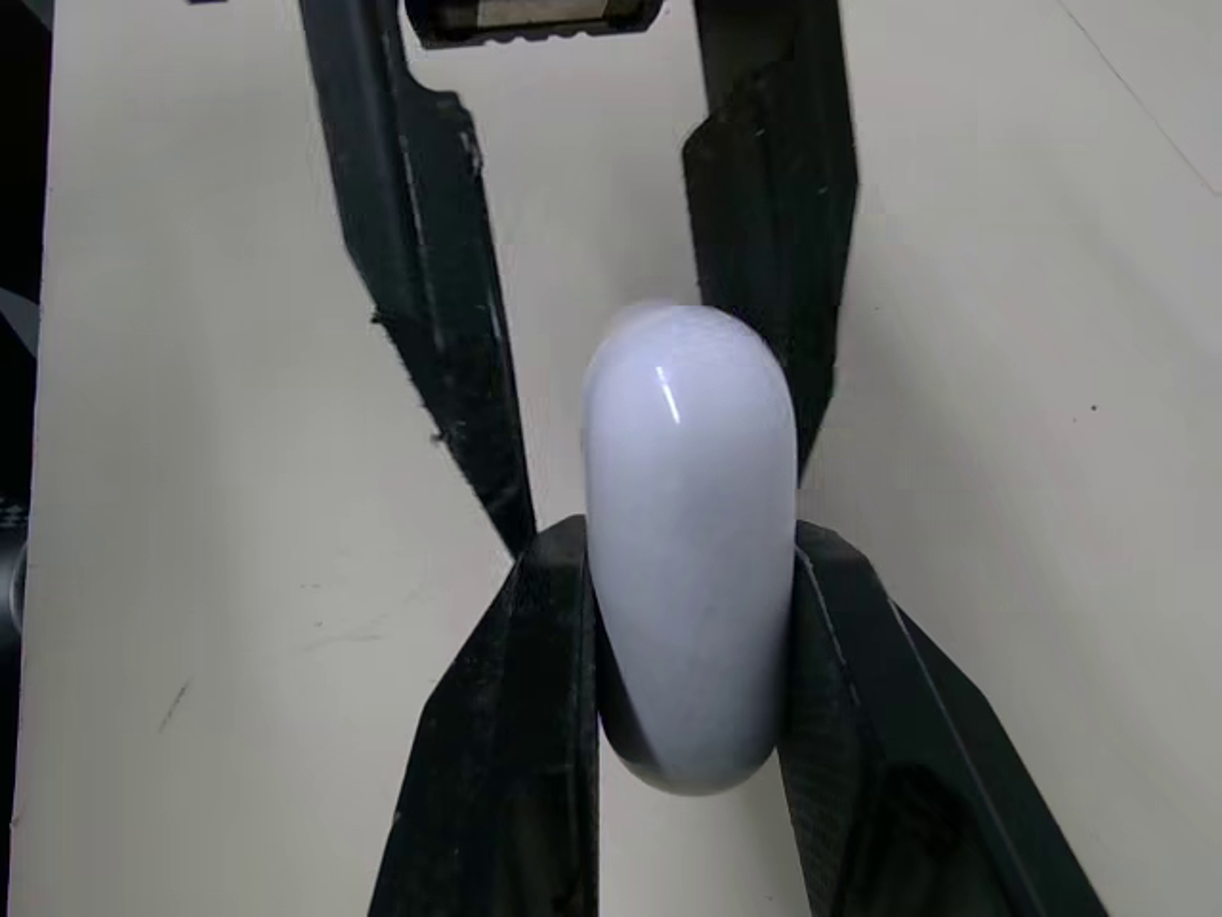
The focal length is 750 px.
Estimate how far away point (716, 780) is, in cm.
7.4
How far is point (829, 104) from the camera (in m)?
0.085
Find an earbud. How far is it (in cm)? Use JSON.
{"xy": [690, 440], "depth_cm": 6.5}
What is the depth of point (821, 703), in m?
0.066
